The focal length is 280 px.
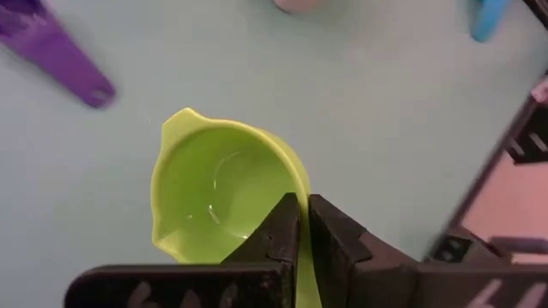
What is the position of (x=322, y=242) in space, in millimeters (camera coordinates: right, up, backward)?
(14, -25, -77)

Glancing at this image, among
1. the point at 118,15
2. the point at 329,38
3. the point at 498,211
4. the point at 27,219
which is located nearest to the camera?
the point at 27,219

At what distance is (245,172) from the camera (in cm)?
13.1

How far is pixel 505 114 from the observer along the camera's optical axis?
408 millimetres

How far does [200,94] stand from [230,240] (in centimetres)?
19.7

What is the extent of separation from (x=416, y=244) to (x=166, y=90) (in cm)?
33.9

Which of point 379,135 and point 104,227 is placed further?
point 379,135

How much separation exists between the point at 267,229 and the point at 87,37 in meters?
0.293

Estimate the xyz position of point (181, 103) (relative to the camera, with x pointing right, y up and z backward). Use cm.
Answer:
(-9.4, 5.1, -28.4)

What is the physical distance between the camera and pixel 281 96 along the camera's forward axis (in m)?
0.315

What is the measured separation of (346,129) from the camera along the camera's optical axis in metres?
0.332

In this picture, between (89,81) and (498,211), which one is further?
(498,211)

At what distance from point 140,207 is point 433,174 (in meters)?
0.348

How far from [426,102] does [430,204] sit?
0.446 ft

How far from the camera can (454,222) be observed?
1.178 feet

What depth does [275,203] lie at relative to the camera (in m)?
0.128

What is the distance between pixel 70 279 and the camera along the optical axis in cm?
24.1

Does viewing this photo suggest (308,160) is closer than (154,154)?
No

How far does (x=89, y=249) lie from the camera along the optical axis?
0.811ft

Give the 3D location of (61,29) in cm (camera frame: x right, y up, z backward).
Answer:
(-18.4, 10.8, -24.4)

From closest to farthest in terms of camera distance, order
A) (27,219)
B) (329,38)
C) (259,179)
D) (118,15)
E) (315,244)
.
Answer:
(315,244) → (259,179) → (27,219) → (118,15) → (329,38)

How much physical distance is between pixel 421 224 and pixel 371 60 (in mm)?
217

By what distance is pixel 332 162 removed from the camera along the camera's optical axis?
322mm
